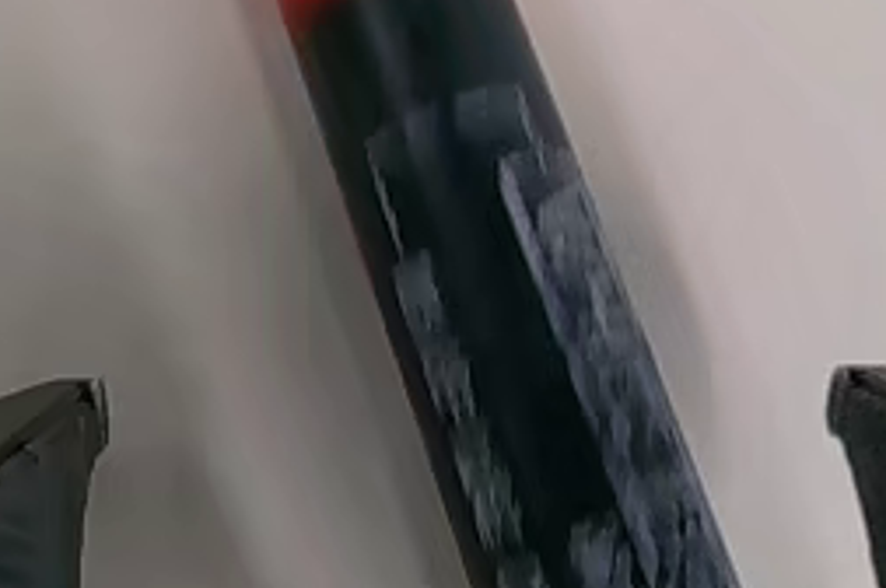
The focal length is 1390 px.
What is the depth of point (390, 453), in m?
0.110
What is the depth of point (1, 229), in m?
0.106
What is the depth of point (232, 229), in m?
0.111
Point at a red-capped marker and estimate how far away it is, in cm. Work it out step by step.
Location: (520, 344)
Endpoints: (432, 457), (655, 373)
Size in the image = √((655 - 432)² + (457 - 373)²) = 238 px
Real size ≈ 1.7 cm
Depth = focal length · real size / size in the image = 1390 · 1.7 / 238 = 9.9 cm
